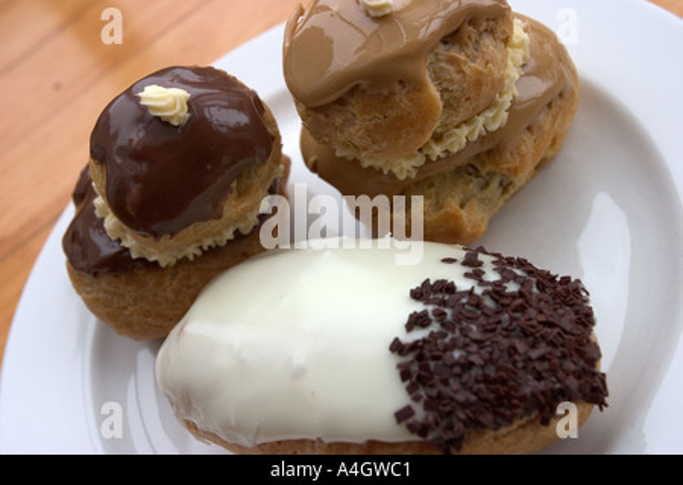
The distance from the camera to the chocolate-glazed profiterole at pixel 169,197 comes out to 24.3 cm.
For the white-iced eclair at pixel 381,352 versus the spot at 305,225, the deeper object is the spot at 305,225.
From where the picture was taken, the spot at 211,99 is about 24.5 cm away.
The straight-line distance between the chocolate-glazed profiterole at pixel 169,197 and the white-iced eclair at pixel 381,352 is 6.0 cm.
